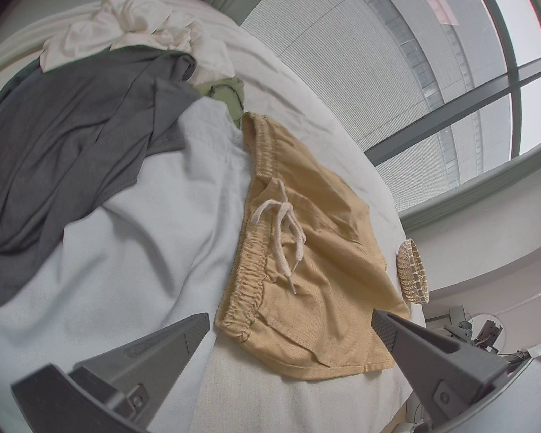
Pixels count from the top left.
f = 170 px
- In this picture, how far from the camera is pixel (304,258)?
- 20.7 cm
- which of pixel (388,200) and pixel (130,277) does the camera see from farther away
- pixel (388,200)
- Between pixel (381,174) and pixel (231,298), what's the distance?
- 164.5 cm
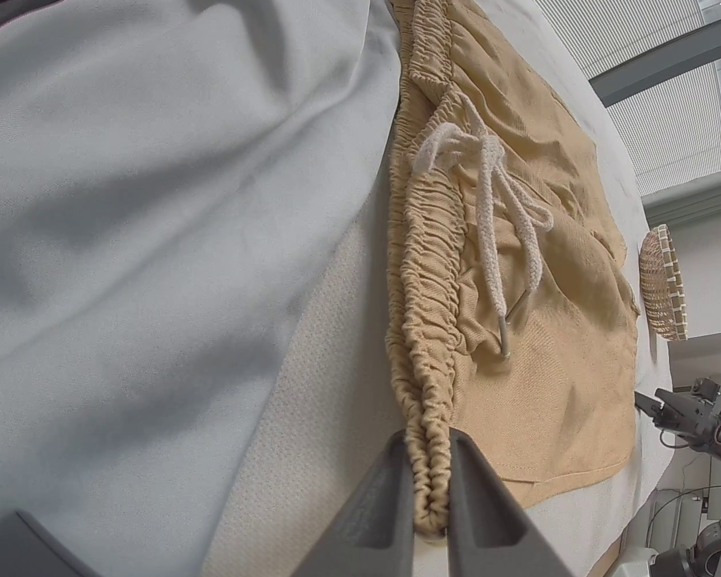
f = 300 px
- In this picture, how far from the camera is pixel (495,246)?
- 11.1 cm
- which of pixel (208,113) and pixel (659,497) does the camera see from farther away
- pixel (659,497)
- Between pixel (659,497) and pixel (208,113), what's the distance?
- 273.4 cm
